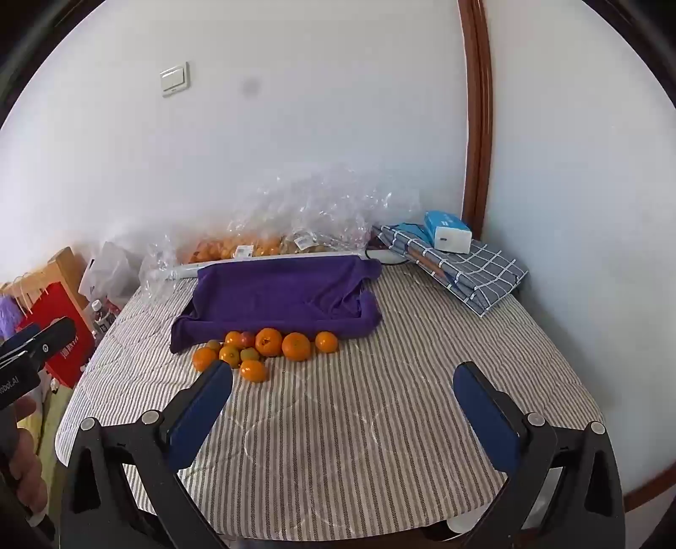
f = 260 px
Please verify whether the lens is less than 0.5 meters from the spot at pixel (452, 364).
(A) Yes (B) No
A
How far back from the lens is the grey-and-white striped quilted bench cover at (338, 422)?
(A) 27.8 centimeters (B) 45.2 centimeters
A
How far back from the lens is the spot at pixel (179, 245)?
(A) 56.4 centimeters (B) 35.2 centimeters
A
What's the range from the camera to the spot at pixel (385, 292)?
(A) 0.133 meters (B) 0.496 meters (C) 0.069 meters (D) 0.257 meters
B
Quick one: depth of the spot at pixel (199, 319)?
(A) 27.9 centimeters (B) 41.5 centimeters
B
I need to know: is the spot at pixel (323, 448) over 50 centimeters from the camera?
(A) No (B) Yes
A
